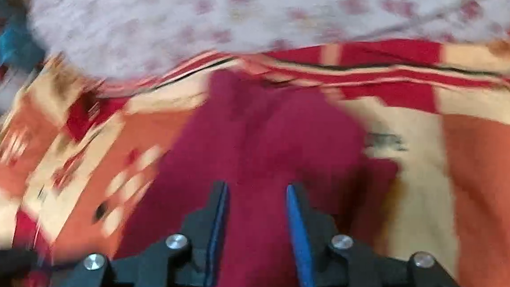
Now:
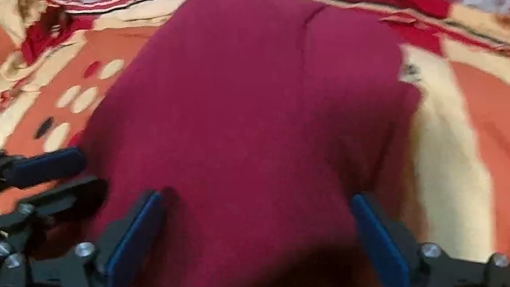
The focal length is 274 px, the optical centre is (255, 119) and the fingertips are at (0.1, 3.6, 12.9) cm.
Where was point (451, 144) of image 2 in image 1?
[426, 213]
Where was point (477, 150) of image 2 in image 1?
[452, 215]
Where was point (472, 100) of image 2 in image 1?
[456, 157]
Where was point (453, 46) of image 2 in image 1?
[447, 95]
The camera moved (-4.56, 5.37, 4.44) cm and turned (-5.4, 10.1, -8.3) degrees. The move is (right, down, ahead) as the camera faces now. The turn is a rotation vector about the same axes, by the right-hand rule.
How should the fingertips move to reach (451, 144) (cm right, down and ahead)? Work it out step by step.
Same point in image 1: (426, 213)
Lens distortion: too large to triangulate
Depth by eye ≈ 15.4 cm
Right of the camera ≈ 13.7 cm
Down from the camera ≈ 1.8 cm
Offset = (right, down, depth) - fingertips = (13.7, 1.8, 15.4) - (0.1, 3.6, 12.9) = (13.6, -1.8, 2.5) cm
Between the fingers? no
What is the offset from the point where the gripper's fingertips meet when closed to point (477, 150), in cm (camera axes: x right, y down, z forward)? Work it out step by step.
Same point in image 1: (452, 215)
Lens distortion: too large to triangulate
Depth by eye ≈ 14.3 cm
Right of the camera ≈ 15.4 cm
Down from the camera ≈ 2.2 cm
Offset = (right, down, depth) - fingertips = (15.4, 2.2, 14.3) - (0.1, 3.6, 12.9) = (15.3, -1.4, 1.4) cm
Between the fingers? no
